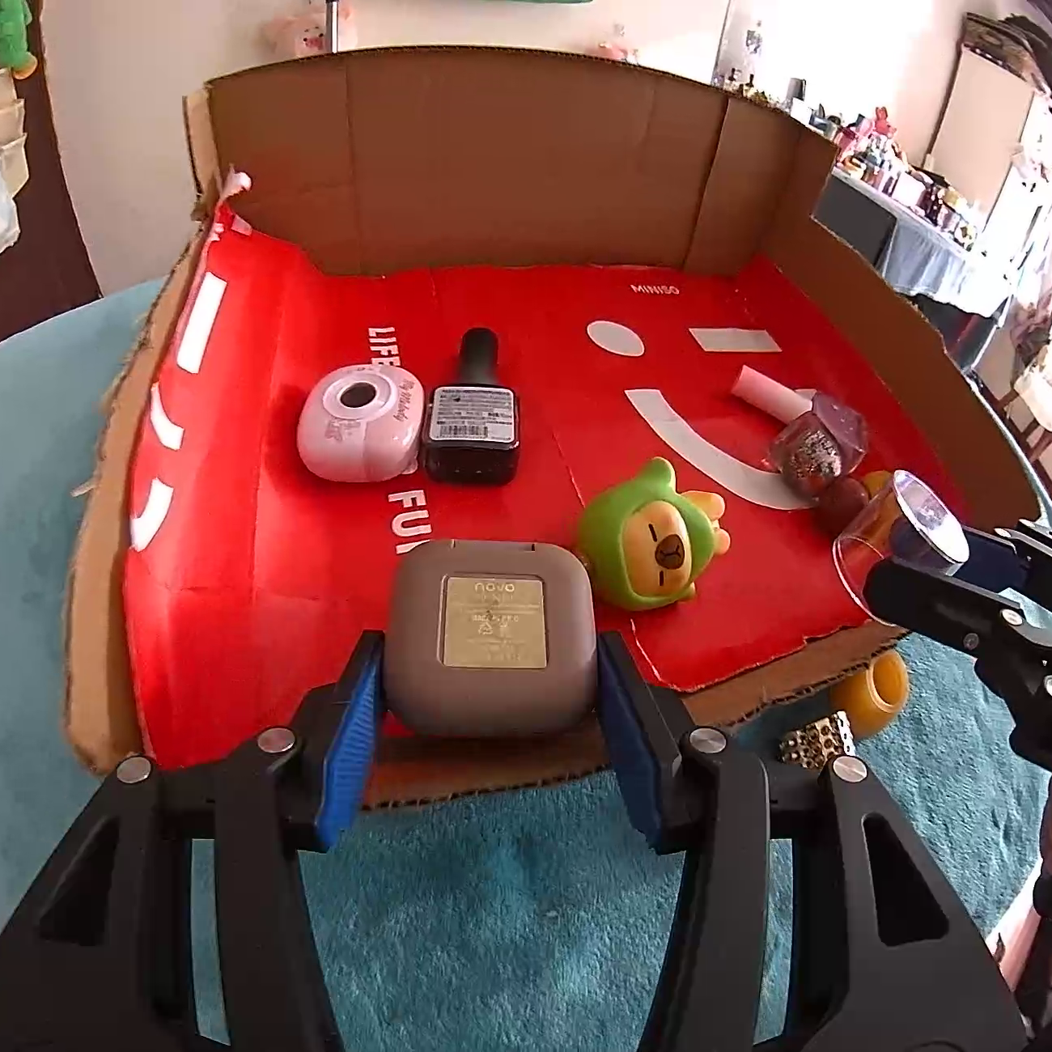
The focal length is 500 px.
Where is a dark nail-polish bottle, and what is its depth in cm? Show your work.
Location: (472, 417)
Opposite edges: (427, 406), (518, 406)
Span in the image = 518 - 427 = 91 px
Physical span ≈ 3.3 cm
Depth = focal length * physical span / span in the image = 500 * 3.3 / 91 = 18.1 cm
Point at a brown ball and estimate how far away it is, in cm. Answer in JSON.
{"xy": [841, 498], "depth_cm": 17.5}
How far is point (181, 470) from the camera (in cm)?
14.5
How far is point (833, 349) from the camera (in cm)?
24.8
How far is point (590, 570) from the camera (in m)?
0.146
